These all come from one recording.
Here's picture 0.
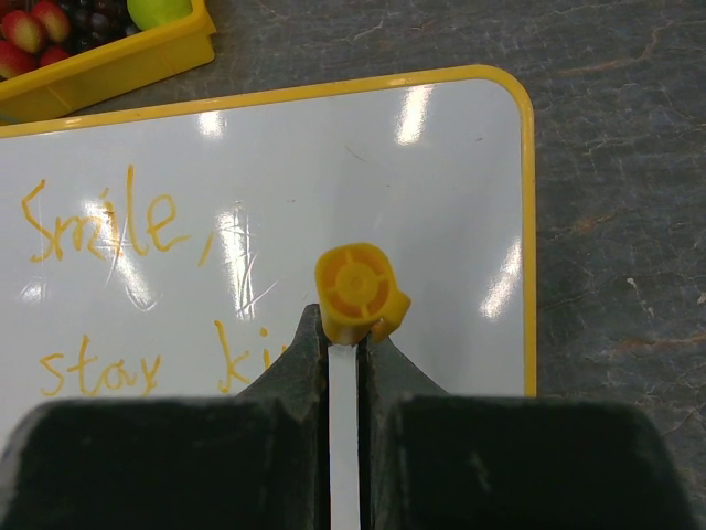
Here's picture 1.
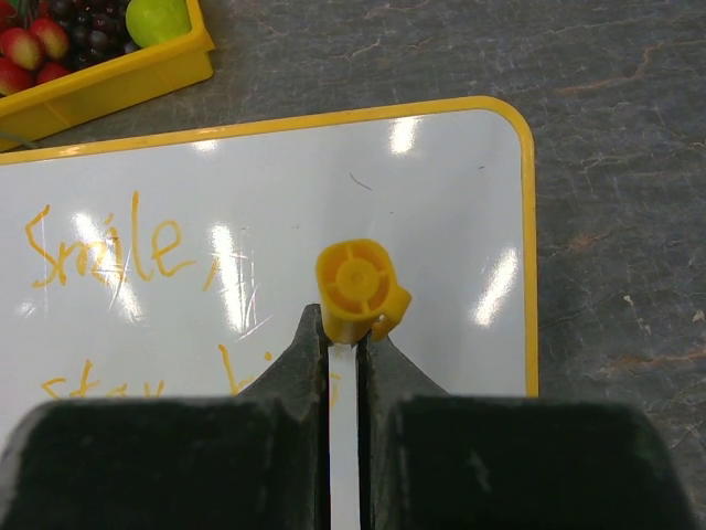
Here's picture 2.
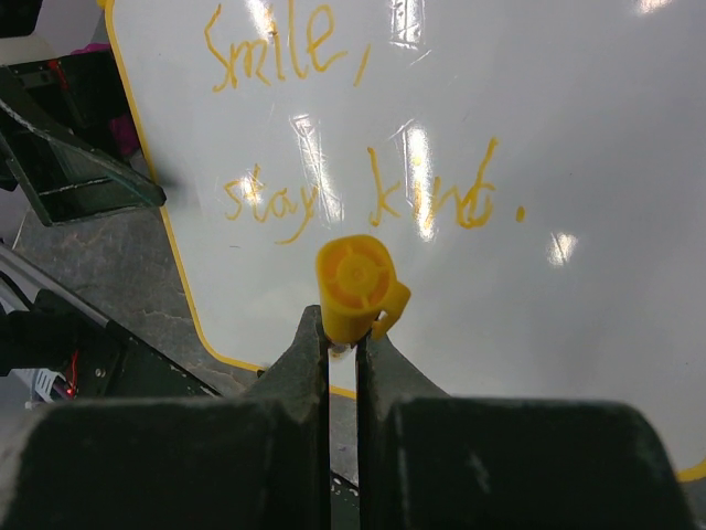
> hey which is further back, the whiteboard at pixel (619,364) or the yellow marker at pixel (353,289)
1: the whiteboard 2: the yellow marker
1
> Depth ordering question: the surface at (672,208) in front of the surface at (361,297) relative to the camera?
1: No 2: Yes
1
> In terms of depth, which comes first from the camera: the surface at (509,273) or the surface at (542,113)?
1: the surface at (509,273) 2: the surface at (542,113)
2
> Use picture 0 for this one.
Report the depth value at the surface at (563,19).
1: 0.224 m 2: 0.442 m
2
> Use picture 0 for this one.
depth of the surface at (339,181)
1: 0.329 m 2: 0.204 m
2
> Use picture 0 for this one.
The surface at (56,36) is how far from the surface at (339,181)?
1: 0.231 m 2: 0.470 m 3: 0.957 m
2
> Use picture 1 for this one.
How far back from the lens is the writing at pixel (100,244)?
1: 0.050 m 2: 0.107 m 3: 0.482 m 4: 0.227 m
4
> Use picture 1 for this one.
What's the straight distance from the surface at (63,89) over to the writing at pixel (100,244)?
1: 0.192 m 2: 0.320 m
2
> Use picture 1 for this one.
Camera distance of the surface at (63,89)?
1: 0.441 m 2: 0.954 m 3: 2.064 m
1
